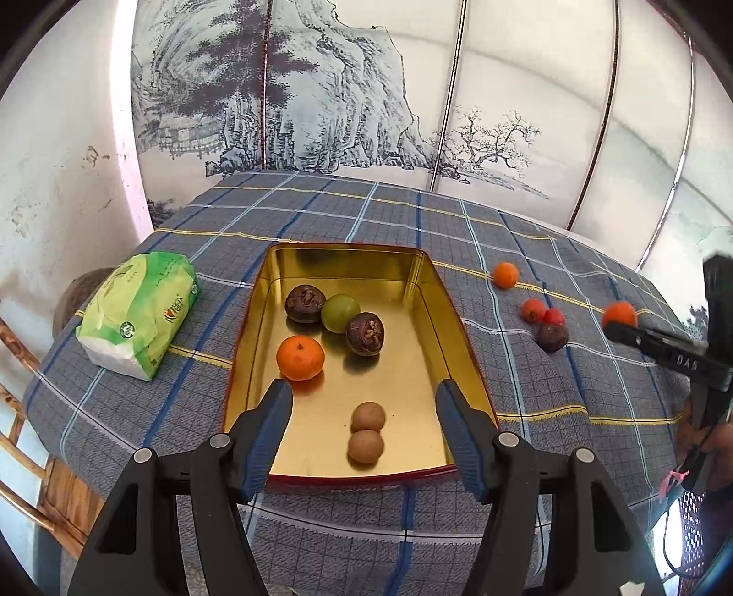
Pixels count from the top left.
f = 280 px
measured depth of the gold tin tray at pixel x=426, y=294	29.9 cm
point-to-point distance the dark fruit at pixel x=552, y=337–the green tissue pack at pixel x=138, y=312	42.7 cm
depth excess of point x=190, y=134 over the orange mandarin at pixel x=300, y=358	39.1 cm
